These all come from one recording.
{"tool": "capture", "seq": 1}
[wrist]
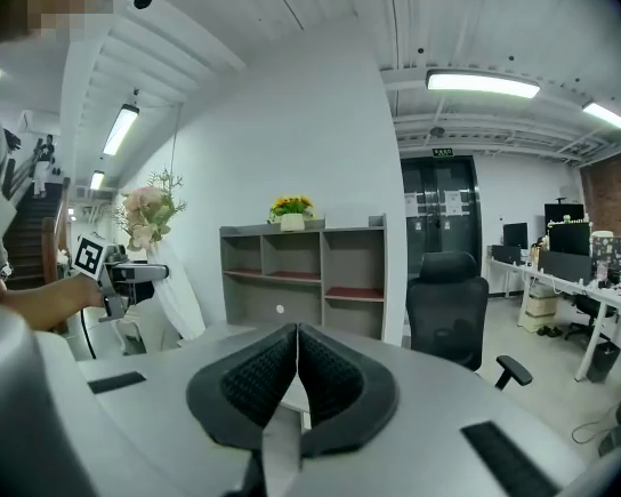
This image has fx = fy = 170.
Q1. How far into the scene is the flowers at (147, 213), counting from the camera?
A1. 21.6 cm.

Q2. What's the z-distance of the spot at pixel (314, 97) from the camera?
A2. 77.7 cm.

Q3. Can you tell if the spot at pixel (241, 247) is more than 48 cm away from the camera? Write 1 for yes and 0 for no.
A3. 1

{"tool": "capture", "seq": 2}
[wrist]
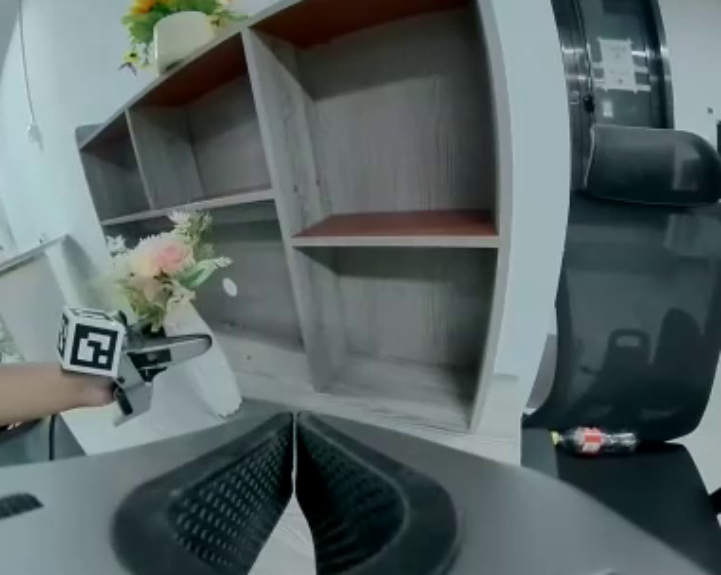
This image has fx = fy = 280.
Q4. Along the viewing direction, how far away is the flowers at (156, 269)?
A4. 28.2 cm.

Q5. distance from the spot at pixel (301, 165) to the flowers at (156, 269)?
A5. 23.6 cm.

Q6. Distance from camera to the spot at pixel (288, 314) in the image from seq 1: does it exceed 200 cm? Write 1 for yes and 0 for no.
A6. 0

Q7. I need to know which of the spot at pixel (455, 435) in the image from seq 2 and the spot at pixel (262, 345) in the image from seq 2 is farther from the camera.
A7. The spot at pixel (262, 345) in the image from seq 2.

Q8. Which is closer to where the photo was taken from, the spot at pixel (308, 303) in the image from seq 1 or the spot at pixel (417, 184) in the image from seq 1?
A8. The spot at pixel (308, 303) in the image from seq 1.

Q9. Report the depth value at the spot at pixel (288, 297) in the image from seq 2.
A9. 57.9 cm.

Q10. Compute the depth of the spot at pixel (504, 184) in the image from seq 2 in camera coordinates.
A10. 24.8 cm.

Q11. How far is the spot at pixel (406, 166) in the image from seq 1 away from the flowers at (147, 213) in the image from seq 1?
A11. 366.0 cm.

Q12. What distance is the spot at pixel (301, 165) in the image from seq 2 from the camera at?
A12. 36.6 cm.

